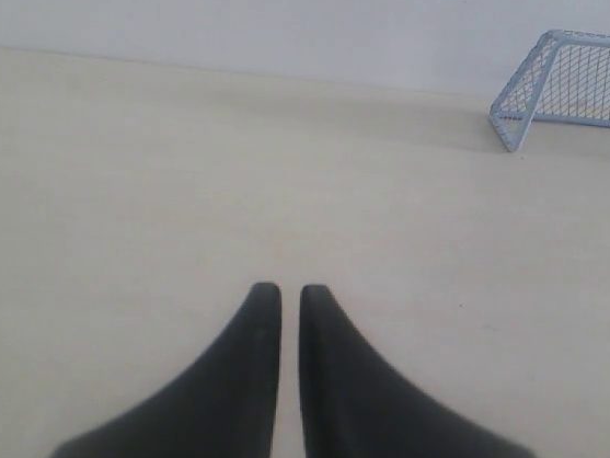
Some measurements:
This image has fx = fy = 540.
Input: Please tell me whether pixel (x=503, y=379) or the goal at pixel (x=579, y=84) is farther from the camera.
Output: goal at pixel (x=579, y=84)
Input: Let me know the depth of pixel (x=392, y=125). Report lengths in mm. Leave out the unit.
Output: 592
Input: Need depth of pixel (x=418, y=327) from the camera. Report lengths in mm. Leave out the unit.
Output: 357
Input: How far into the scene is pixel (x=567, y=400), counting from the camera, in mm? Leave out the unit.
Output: 320
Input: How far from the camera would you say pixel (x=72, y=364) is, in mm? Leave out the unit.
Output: 319
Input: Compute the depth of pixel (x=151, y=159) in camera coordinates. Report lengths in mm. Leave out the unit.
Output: 496
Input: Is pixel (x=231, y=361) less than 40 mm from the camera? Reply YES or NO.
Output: NO
